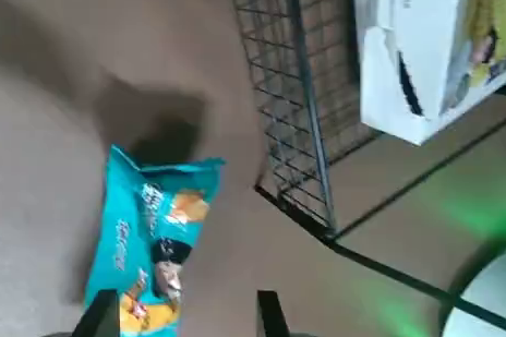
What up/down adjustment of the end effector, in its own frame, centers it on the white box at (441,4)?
Up: 11.6 cm.
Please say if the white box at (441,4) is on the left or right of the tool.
Right.
